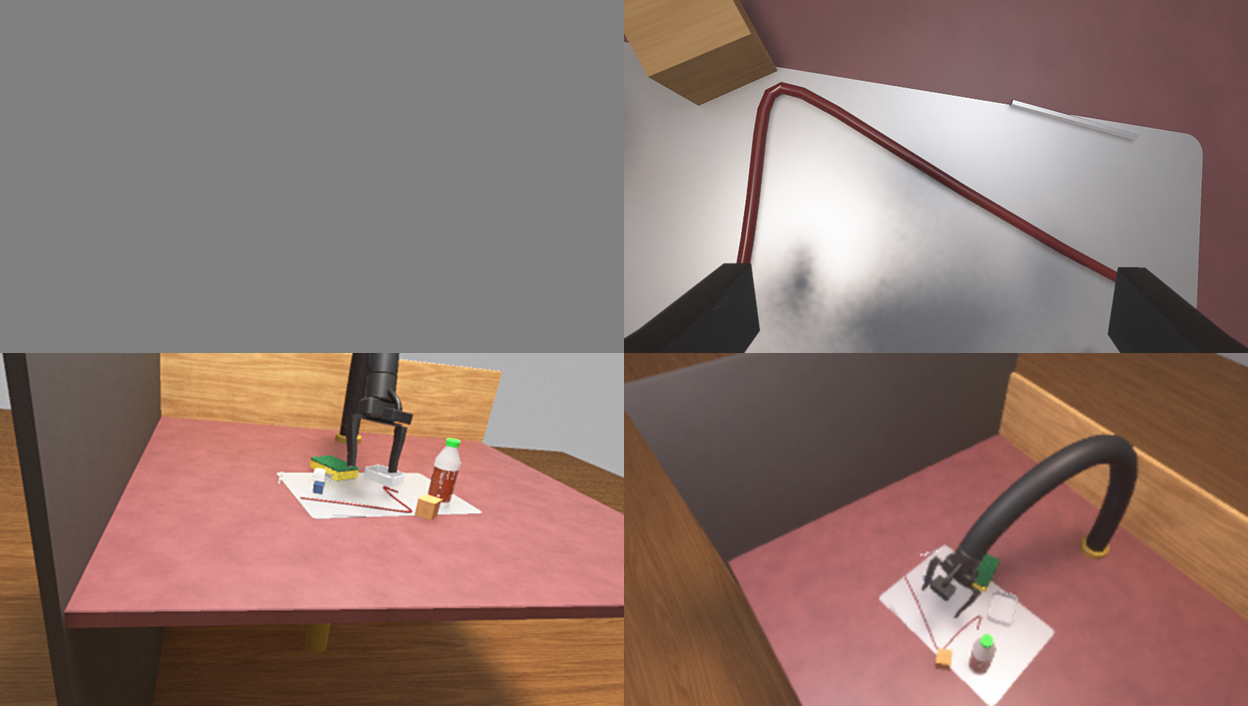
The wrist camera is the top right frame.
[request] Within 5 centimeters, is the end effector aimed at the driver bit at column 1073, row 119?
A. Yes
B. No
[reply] B.
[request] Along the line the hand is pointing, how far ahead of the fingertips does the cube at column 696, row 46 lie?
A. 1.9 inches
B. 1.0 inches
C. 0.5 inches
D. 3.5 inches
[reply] A.
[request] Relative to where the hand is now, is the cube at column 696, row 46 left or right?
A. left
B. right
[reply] A.
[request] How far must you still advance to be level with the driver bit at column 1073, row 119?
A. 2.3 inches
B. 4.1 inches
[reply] B.
